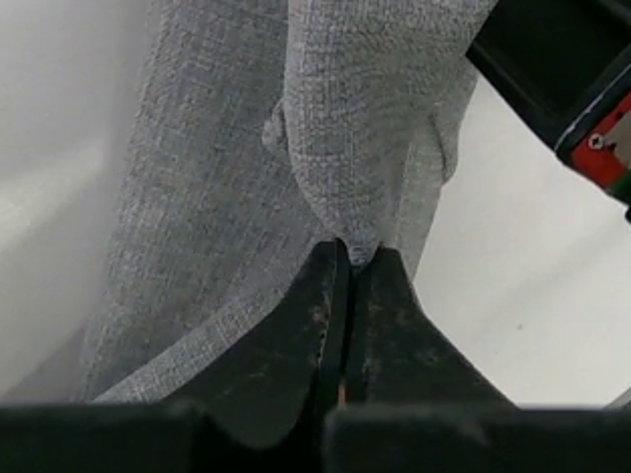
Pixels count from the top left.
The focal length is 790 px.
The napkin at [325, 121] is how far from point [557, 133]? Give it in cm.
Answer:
It comes to 3.7 cm.
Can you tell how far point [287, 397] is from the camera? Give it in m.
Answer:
Looks like 0.079 m.
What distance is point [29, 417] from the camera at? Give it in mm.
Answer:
35 mm or so.
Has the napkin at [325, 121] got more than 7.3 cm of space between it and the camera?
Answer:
yep
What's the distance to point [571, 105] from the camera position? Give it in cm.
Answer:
Maybe 13.1 cm.
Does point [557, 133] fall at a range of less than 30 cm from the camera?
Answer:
yep
